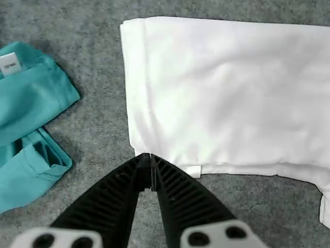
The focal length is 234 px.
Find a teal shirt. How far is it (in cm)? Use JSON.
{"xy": [31, 103], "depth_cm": 20.3}
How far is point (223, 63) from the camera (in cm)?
21.9
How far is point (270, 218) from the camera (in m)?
0.234
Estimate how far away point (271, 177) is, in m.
0.231
